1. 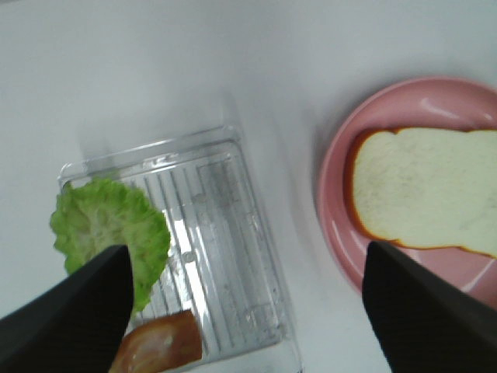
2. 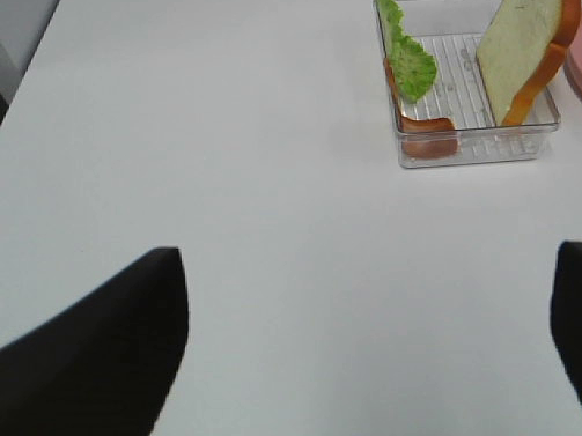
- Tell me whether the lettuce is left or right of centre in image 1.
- Left
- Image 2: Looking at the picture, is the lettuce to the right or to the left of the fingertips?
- Right
